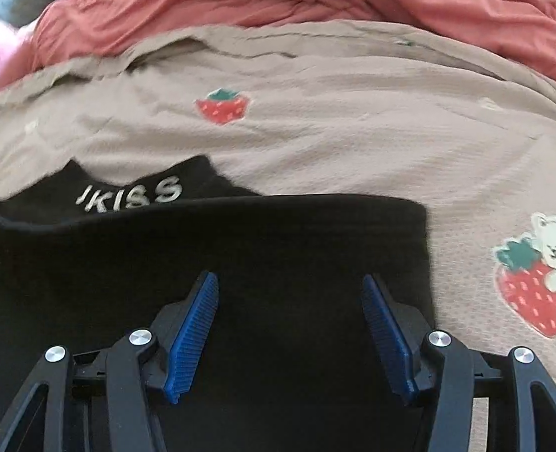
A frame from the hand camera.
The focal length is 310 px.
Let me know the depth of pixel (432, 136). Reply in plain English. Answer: In camera coordinates, pixel (432, 136) has a depth of 224 millimetres.
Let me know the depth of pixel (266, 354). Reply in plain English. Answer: In camera coordinates, pixel (266, 354) has a depth of 129 millimetres.
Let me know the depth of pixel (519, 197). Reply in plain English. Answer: In camera coordinates, pixel (519, 197) has a depth of 174 millimetres.
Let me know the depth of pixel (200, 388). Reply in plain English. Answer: In camera coordinates, pixel (200, 388) has a depth of 124 millimetres.
